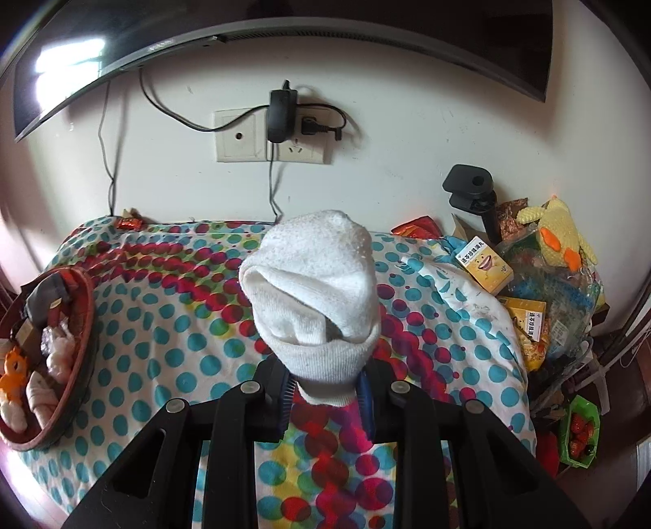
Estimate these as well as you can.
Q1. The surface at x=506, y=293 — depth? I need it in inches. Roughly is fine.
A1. Approx. 13 inches.

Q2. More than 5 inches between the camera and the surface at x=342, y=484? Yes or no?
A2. Yes.

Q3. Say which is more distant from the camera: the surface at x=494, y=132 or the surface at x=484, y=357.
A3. The surface at x=494, y=132.

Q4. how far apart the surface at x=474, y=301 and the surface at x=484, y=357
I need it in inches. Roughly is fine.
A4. Approx. 3 inches.

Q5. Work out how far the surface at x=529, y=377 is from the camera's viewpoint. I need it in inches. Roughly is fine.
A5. Approx. 10 inches.

